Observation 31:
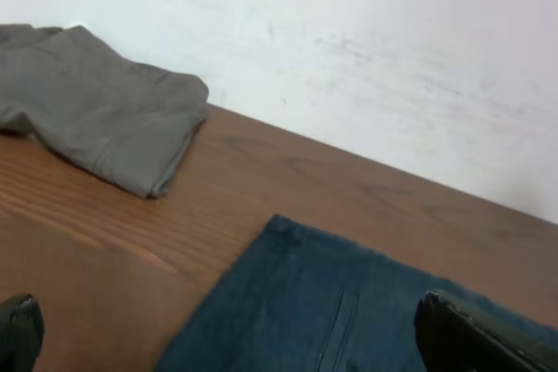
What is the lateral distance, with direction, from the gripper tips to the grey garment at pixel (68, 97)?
17.4 cm left
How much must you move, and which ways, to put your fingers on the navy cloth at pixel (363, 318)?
11.1 cm right; 18.3 cm down; 17.4 cm forward
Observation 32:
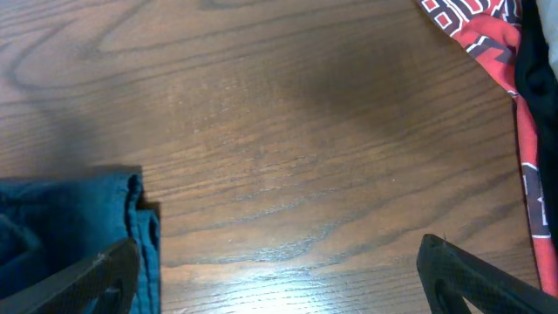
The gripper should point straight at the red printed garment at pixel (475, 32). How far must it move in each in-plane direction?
14.0 cm right; 6.9 cm up
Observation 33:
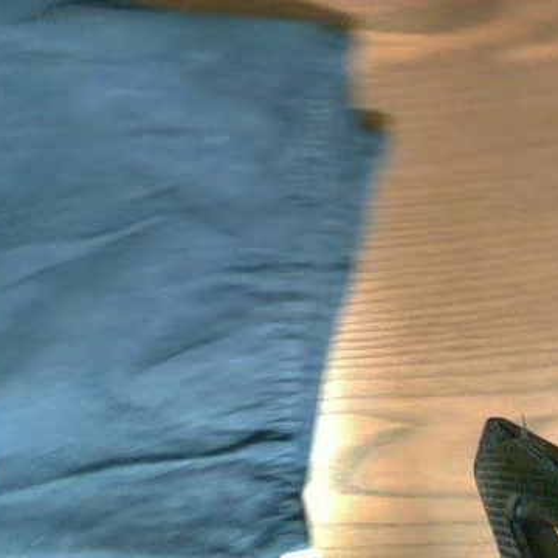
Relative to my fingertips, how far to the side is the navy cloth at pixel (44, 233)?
8.4 cm left
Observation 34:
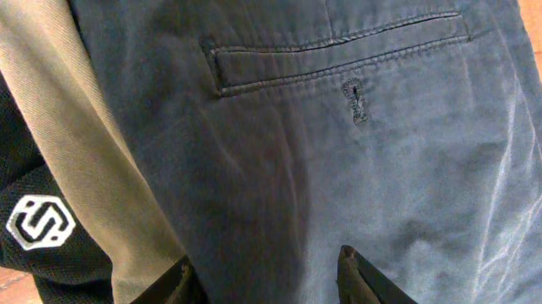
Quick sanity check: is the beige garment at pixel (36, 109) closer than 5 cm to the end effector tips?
nope
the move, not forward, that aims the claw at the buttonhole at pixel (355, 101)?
3.6 cm right; 4.2 cm up
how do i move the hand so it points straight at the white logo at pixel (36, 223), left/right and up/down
7.5 cm left; 1.4 cm up
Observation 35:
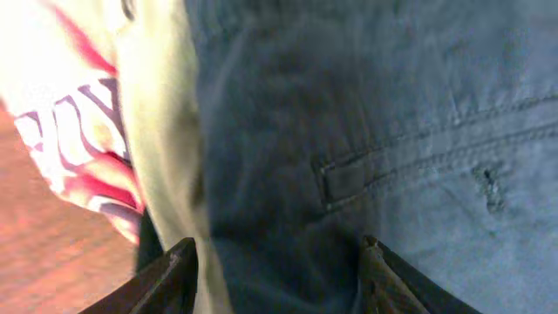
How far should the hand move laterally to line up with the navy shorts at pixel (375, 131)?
3.9 cm right
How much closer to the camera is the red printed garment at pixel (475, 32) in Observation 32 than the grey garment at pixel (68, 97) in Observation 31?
23.0 cm
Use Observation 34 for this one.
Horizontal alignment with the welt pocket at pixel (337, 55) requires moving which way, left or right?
right
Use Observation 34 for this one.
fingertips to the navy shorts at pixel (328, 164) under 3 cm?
nope
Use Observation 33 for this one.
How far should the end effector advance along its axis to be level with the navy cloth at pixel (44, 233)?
14.6 cm
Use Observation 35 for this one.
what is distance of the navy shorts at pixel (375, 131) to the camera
11.1 cm
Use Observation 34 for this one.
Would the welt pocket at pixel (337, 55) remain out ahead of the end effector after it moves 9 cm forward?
nope
